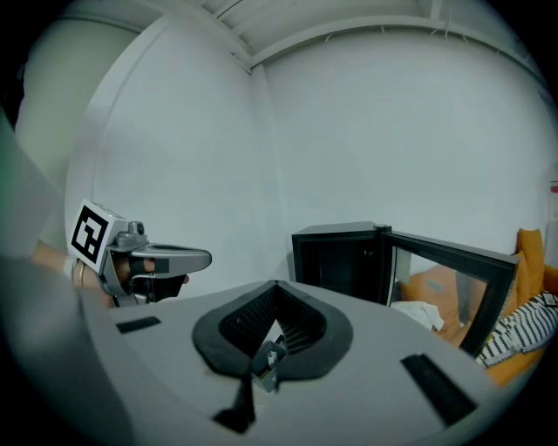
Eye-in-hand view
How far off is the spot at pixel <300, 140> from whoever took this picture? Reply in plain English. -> Along the camera's viewing axis, the spot at pixel <300, 140> is 0.840 metres out.
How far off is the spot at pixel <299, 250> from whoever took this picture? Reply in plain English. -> Along the camera's viewing axis, the spot at pixel <299, 250> is 0.548 metres out.
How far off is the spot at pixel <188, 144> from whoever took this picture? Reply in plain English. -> Along the camera's viewing axis, the spot at pixel <188, 144> is 0.497 metres out.
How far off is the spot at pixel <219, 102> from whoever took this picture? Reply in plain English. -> Along the camera's viewing axis, the spot at pixel <219, 102> is 0.644 metres out.
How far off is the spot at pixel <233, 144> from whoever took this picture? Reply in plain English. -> Along the camera's viewing axis, the spot at pixel <233, 144> is 0.754 metres out.
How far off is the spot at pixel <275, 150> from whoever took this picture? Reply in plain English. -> Along the camera's viewing axis, the spot at pixel <275, 150> is 0.905 metres out.
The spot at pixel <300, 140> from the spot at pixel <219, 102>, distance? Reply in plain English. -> The spot at pixel <219, 102> lies at a distance from the spot at pixel <300, 140> of about 0.611 metres.
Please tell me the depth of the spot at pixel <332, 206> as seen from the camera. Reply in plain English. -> The spot at pixel <332, 206> sits 0.792 metres from the camera.
